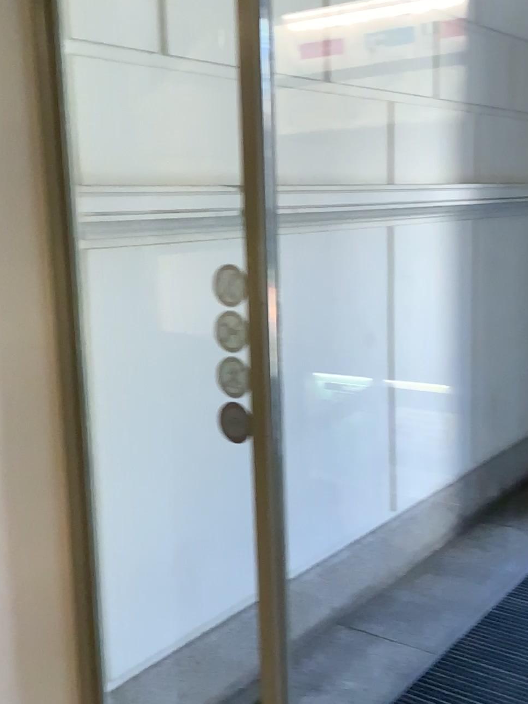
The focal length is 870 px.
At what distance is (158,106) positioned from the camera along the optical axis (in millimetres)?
2734

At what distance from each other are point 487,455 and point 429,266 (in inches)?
48.6

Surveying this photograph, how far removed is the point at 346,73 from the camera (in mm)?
3577

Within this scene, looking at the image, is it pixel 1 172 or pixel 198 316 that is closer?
pixel 1 172

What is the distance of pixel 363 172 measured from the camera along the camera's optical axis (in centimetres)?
376

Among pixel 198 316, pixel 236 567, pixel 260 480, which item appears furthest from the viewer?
pixel 236 567

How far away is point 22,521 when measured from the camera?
2.28 metres

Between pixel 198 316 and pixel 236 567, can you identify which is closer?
pixel 198 316

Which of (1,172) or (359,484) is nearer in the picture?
(1,172)

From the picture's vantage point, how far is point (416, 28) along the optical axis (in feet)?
13.1

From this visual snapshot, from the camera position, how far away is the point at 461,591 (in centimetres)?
399

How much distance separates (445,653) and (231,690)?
878 mm

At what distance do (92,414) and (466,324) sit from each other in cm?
264

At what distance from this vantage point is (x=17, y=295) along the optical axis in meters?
2.20

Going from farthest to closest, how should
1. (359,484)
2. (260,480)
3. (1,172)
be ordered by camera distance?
(359,484), (1,172), (260,480)

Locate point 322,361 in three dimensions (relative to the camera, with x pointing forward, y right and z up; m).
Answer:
(3.59, 0.24, -0.04)

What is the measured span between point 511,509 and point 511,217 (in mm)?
1643

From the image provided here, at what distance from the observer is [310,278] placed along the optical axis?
3461mm

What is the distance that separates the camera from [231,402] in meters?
2.06

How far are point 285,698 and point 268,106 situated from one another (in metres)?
2.00

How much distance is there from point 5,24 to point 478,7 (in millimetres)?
3068

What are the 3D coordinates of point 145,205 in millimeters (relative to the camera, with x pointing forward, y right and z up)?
(2638, -360, 446)

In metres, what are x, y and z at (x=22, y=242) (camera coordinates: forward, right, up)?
(2.19, -0.61, 0.28)
